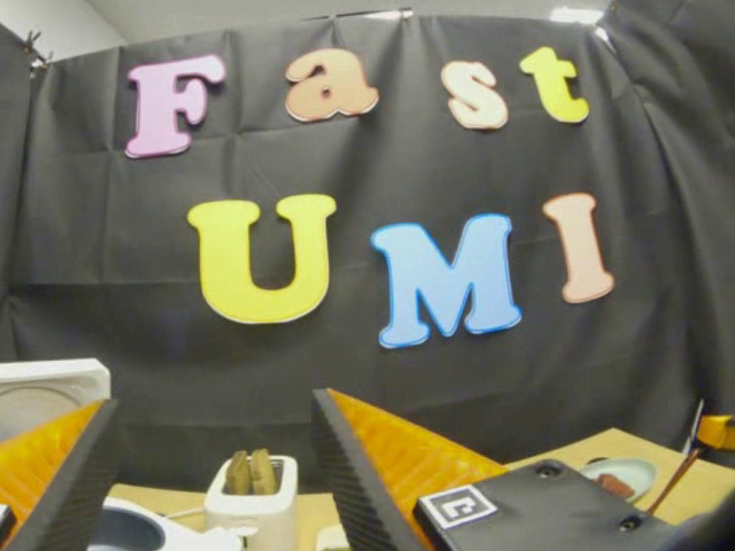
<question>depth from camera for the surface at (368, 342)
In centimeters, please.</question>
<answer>99.0</answer>
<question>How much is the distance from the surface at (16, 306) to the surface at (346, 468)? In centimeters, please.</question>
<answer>115.0</answer>
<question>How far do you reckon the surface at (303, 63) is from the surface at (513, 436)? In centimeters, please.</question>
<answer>129.1</answer>
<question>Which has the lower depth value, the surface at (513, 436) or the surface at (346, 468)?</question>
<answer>surface at (346, 468)</answer>
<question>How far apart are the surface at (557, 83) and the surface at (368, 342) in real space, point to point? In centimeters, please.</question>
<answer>103.8</answer>
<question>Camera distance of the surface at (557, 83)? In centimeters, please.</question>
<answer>114.4</answer>
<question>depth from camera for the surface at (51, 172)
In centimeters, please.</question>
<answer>92.2</answer>
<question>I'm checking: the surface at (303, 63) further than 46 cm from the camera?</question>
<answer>Yes.</answer>
